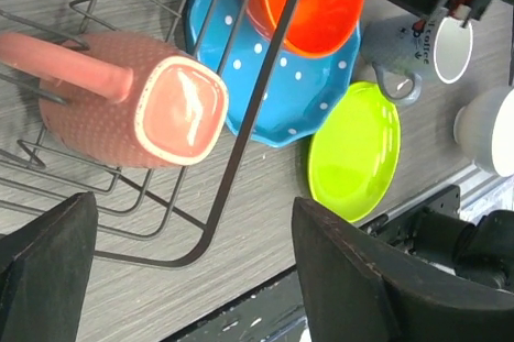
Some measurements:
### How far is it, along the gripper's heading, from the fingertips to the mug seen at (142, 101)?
2.7 in

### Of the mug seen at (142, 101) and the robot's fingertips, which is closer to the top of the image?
the mug seen at (142, 101)

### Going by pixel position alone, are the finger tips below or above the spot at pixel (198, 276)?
above

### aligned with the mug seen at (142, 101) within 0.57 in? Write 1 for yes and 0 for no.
0

